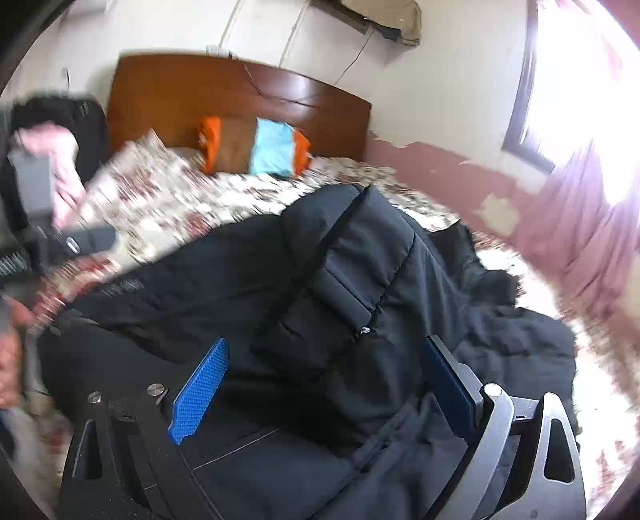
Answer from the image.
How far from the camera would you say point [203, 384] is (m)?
About 0.081 metres from the camera.
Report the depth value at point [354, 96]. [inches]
Looks like 48.1 inches.
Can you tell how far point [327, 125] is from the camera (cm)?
Its depth is about 122.6 centimetres.
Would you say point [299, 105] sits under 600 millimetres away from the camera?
no
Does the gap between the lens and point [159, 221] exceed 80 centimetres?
no
